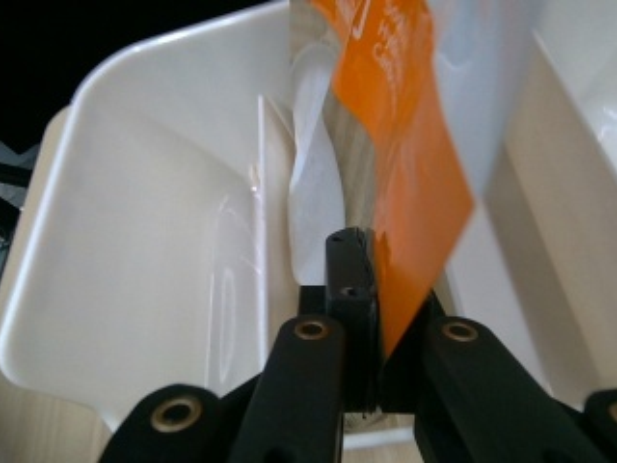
point (326, 352) vs point (97, 355), which is further away
Format: JSON
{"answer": "point (97, 355)"}

does point (128, 247) sit further than 3 inches away from the lens
Format: JSON
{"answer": true}

What depth would a depth sensor at the camera report for point (405, 388)? Measure in inches. Format: JSON
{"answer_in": 3.0}

What's the z-distance of point (245, 68) from the camera? Measure in inches. Format: JSON
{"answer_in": 6.6}

Depth estimate for point (280, 54), please. Measure in inches. Format: JSON
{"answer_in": 6.4}

What is the true 3D distance from point (538, 323) to point (405, 388)? Measure in inches. Format: JSON
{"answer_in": 4.4}

Give me the range from the camera to point (538, 323). Measure in inches. Format: JSON
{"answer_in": 6.4}

